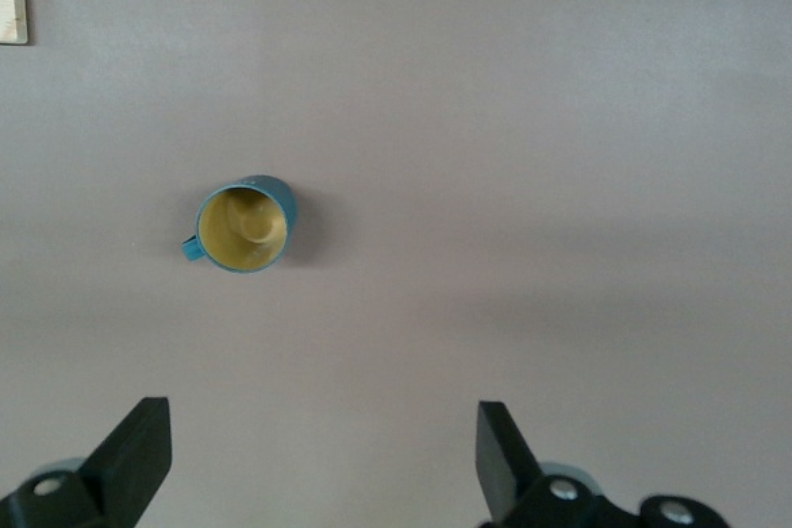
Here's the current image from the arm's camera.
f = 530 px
hand move to the cup - 11.3 centimetres left, 0.9 centimetres up, 40.2 centimetres forward
required lateral move for the handle - Left
forward reach from the jaw tips to the handle - 36.4 centimetres
